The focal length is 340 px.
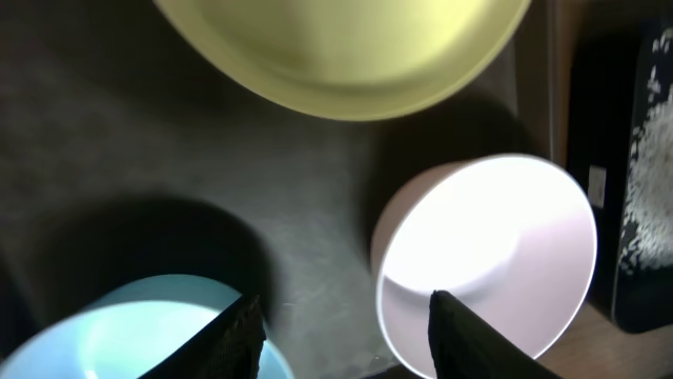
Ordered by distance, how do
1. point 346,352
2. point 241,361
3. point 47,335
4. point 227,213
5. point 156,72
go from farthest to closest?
point 346,352
point 227,213
point 156,72
point 47,335
point 241,361

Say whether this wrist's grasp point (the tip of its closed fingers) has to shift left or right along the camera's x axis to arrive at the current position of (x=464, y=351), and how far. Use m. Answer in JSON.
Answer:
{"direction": "right", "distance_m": 0.027}

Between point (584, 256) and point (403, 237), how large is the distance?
0.10 meters

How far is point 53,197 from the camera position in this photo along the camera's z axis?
156mm

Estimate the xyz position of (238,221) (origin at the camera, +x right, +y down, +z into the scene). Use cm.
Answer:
(-5.2, 1.6, 17.7)

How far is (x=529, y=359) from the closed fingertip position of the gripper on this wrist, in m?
0.05

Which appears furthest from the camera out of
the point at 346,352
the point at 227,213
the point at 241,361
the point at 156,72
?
the point at 346,352

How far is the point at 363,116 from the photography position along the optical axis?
0.515 ft

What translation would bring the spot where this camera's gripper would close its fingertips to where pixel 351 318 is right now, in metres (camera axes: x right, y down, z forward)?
(0.009, 0.043, 0.110)

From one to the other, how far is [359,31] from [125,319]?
18.5cm

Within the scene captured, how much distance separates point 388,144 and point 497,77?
7.3 centimetres

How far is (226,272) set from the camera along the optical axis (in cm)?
18.2

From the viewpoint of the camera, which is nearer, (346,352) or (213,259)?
(213,259)

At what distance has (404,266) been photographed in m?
0.20

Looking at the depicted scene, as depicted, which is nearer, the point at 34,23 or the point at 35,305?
the point at 34,23

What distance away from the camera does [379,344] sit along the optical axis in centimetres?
21.4

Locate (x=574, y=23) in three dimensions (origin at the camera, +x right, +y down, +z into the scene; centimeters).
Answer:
(13.4, -9.5, 19.2)

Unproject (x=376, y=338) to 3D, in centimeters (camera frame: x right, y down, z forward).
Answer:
(2.4, 9.2, 21.3)

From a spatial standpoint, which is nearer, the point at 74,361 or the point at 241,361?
the point at 241,361

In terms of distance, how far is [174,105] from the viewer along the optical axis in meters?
0.16

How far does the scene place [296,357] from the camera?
0.669ft

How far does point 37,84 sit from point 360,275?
179mm

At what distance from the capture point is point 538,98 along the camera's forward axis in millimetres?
198

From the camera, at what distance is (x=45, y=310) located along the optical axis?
167mm

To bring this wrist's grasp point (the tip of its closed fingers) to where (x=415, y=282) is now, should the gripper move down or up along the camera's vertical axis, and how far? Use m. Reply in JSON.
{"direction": "down", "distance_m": 0.020}

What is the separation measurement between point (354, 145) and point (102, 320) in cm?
15.4

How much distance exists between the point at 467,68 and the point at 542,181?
0.221ft
